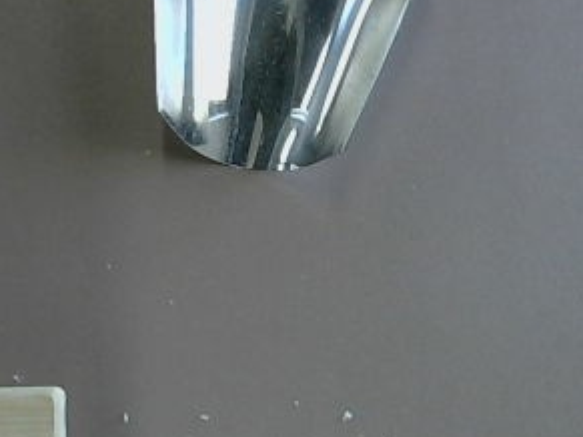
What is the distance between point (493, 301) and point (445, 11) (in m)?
0.11

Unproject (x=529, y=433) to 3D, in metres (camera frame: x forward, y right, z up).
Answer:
(0.352, 0.086, -0.078)

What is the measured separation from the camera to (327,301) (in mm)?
347

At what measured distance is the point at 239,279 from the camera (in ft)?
1.13

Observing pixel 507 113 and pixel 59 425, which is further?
pixel 507 113

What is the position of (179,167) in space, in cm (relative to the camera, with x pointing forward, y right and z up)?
(34.4, -4.2, 1.9)

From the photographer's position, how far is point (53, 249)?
1.114 feet

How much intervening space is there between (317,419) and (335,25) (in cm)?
14.3

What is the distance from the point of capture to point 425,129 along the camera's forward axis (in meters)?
0.35

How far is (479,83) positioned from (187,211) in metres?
0.12

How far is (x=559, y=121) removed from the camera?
1.164 ft

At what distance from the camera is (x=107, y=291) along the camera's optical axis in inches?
13.42

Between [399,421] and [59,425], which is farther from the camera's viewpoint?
[399,421]

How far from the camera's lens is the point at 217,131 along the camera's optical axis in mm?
334

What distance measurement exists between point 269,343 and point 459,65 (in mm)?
125

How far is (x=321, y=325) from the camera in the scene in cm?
34.7

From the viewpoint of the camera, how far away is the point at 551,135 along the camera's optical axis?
1.163 ft

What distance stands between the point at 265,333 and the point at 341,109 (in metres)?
0.09

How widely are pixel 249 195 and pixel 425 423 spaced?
4.15 inches

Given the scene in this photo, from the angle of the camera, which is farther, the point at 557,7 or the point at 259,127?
the point at 557,7

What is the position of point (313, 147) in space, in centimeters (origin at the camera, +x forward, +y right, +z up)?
(33.1, 0.8, 2.5)
